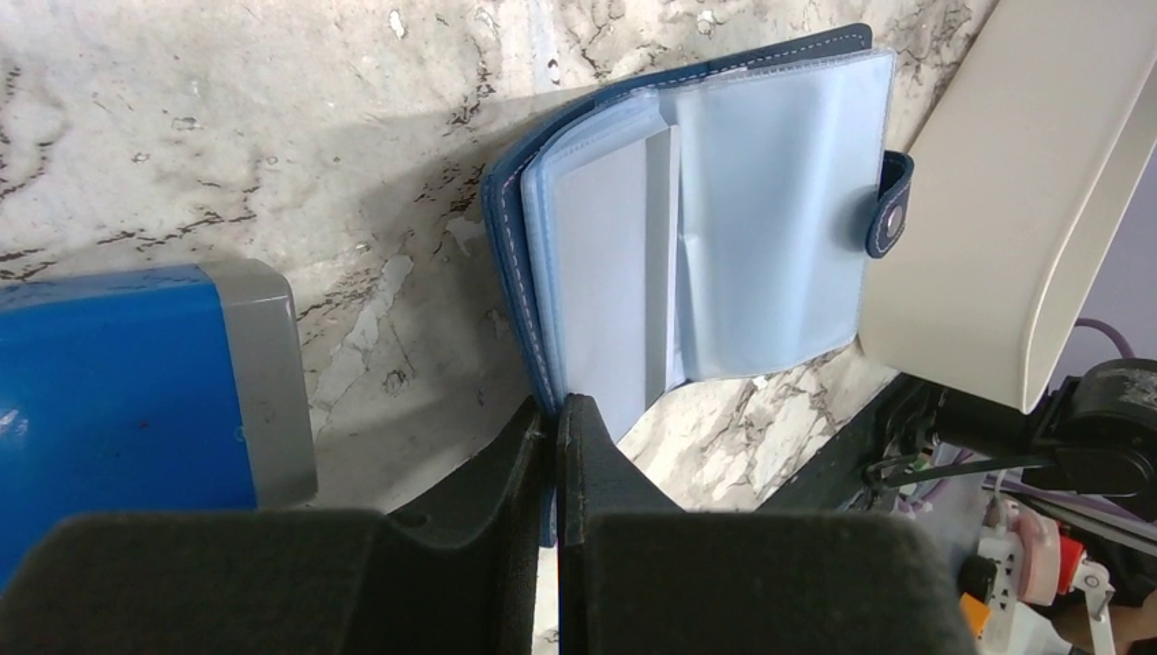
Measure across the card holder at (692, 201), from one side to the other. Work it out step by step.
True size: about 9.5 cm
Opposite edges: (672, 71), (751, 373)
Apparent size = sqrt((751 - 672)^2 + (373 - 71)^2) = 312 px
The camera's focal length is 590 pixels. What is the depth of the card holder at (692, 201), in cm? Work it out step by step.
Depth = focal length * true size / apparent size = 590 * 9.5 / 312 = 18.0 cm
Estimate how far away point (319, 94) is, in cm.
10.9
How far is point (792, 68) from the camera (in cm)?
14.8
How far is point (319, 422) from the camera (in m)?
0.13
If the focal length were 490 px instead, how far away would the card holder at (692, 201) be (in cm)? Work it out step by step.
Depth = focal length * true size / apparent size = 490 * 9.5 / 312 = 14.9 cm
